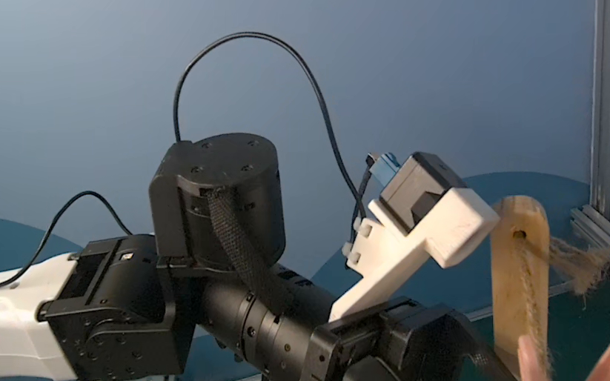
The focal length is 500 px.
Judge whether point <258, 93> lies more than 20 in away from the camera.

yes

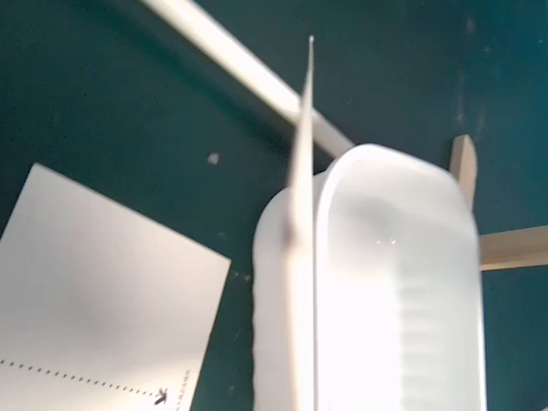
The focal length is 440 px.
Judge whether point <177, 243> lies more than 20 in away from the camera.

no

